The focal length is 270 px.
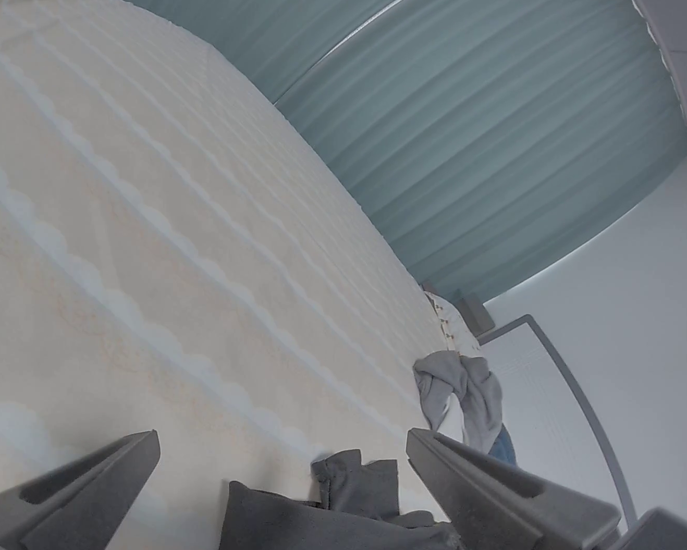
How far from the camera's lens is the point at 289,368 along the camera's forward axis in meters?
0.199

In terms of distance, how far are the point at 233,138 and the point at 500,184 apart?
1.476m

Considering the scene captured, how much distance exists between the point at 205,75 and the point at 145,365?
0.649m

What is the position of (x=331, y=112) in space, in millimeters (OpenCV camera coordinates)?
(-28, -815, 1273)

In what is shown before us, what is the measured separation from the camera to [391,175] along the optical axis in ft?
4.654

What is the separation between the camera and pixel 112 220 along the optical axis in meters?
0.127

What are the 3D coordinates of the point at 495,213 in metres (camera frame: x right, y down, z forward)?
(0.871, -0.354, 1.485)

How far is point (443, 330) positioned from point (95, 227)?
123.1 cm

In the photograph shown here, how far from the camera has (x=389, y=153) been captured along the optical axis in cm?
136.5

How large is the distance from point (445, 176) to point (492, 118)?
395mm

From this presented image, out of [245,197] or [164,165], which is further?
[245,197]

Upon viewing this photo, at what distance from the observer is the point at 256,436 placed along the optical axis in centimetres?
13.6

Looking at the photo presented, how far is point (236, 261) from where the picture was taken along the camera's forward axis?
8.49 inches

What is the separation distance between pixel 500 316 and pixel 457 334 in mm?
653

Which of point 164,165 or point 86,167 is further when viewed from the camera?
point 164,165

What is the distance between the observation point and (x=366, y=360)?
0.332 m

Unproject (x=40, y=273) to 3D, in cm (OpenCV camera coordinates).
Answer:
(-13.7, -0.5, 7.6)

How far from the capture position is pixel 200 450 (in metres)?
0.103

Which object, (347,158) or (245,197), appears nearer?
(245,197)

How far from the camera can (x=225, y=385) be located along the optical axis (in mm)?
139

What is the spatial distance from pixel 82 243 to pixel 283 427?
168 millimetres

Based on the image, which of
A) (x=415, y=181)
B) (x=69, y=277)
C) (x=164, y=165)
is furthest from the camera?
(x=415, y=181)

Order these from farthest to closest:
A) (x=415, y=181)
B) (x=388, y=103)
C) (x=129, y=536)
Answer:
(x=415, y=181)
(x=388, y=103)
(x=129, y=536)
